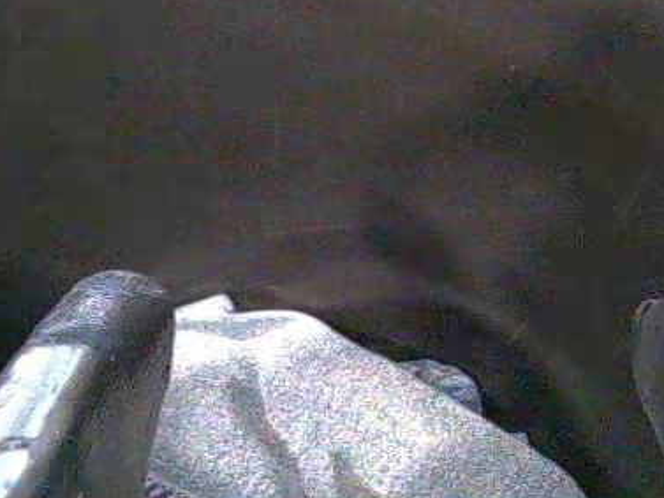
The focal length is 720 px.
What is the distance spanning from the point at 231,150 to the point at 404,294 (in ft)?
0.26

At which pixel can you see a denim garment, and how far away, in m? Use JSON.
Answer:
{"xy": [368, 477], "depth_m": 0.247}

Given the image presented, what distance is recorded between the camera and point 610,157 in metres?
0.16

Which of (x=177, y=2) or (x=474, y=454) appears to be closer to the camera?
(x=177, y=2)

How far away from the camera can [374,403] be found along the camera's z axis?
253mm

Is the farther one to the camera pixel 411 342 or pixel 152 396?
pixel 411 342

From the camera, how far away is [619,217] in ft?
0.57

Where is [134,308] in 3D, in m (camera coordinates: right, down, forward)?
(-0.023, 0.007, 0.084)

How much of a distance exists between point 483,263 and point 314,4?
0.10 m

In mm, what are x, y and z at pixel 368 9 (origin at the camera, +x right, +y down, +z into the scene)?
(9, -57, 168)

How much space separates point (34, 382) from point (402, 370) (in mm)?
199

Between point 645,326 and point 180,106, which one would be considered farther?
point 180,106

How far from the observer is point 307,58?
0.19 meters

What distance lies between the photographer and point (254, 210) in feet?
0.78

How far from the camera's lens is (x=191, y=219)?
9.44 inches

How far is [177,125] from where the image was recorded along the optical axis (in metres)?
0.21

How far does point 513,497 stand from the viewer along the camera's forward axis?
0.23m

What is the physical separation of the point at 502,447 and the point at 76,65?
6.98 inches
